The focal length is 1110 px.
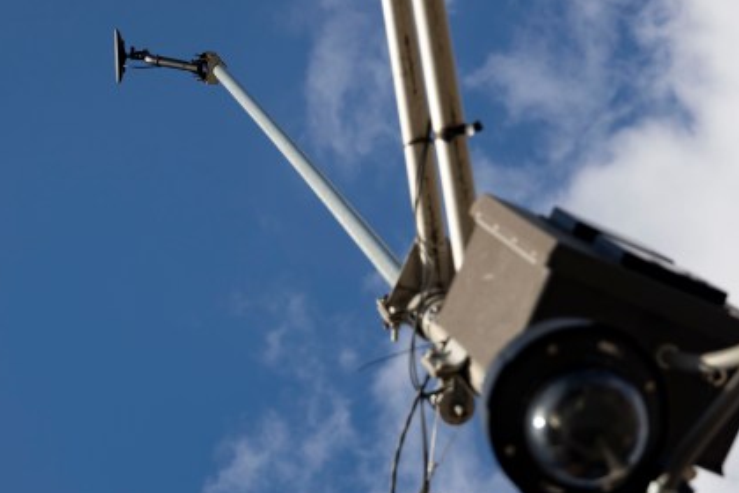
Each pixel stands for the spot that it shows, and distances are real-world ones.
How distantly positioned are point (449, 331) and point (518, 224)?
500 mm

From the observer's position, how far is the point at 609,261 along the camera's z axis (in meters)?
2.65

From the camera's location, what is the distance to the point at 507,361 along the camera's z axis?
219 centimetres

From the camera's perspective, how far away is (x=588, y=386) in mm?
2126

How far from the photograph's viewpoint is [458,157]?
409 cm

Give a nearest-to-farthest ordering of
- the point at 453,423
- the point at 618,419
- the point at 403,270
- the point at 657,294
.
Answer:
the point at 618,419 → the point at 657,294 → the point at 453,423 → the point at 403,270

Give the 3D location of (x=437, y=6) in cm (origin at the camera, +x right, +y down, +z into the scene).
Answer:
(27, -95, 442)

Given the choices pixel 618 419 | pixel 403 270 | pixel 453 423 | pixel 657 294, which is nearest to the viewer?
pixel 618 419

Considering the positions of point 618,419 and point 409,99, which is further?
point 409,99

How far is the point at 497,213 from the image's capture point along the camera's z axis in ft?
9.92

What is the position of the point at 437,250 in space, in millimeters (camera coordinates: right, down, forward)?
(264, 17, 4311)

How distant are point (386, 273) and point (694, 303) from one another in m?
2.32

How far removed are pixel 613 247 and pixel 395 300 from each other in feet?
5.77

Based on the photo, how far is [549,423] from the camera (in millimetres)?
2146

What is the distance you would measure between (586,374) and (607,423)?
103mm

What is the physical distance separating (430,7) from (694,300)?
2139 mm

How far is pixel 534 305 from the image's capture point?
264 centimetres

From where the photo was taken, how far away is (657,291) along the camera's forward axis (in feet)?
8.60

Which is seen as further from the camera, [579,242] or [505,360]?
[579,242]

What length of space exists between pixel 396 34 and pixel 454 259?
118cm

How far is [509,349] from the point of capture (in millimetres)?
2201

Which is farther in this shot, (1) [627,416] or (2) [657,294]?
(2) [657,294]

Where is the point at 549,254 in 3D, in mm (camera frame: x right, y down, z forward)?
(427, 18, 2613)
